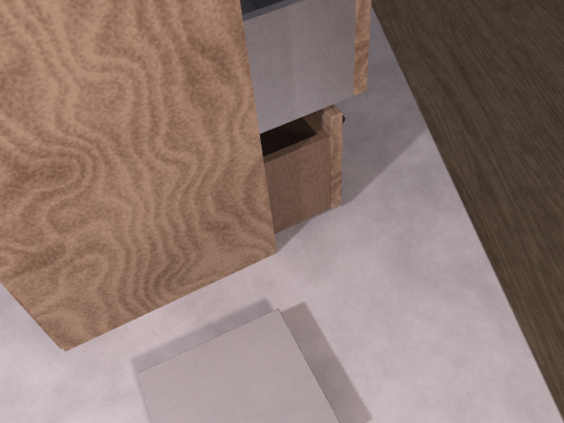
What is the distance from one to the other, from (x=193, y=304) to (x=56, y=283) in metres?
0.129

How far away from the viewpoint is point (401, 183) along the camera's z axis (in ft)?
1.880

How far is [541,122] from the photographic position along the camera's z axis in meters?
1.734

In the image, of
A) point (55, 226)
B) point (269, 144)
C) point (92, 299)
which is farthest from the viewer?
point (269, 144)

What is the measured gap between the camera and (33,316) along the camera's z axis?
43.3cm

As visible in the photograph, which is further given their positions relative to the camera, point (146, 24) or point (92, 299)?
point (92, 299)

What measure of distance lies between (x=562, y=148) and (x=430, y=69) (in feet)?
1.831

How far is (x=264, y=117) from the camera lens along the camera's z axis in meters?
0.420

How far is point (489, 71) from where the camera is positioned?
6.319 ft

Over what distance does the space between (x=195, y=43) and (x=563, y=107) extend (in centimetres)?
177.2

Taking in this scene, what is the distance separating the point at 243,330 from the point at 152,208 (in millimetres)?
128

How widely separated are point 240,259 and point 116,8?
270mm

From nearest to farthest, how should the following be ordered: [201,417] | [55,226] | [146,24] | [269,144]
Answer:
[146,24] → [55,226] → [201,417] → [269,144]

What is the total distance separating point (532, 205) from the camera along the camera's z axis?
1.519 metres

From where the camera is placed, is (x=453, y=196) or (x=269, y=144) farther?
(x=269, y=144)

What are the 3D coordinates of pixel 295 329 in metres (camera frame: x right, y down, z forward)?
(0.012, 0.105, 0.472)

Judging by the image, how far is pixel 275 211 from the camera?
0.506 meters

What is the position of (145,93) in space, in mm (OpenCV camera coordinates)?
(-87, -75, 337)

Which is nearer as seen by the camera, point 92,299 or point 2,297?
point 92,299

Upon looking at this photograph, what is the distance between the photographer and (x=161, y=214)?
416 millimetres

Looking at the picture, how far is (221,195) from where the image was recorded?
433 millimetres

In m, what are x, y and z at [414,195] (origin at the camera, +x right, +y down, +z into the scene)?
(0.140, -0.017, 0.561)

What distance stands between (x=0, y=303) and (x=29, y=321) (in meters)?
0.041
